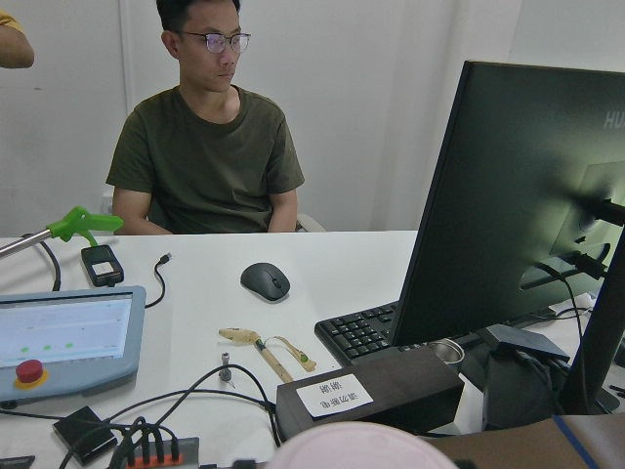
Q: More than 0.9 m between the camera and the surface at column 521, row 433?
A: no
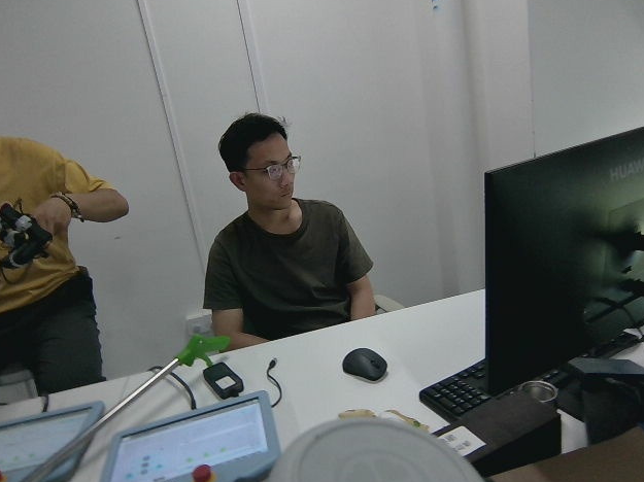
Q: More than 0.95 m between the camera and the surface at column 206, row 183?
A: yes
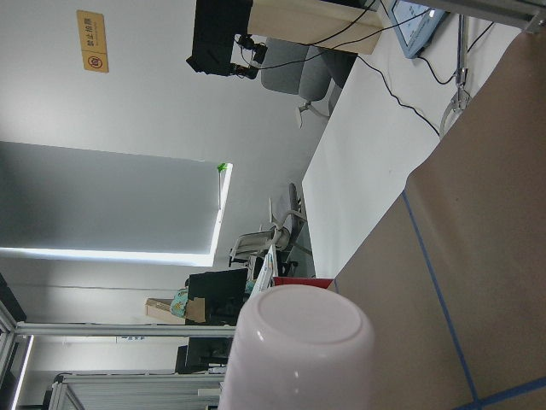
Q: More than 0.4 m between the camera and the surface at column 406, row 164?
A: yes
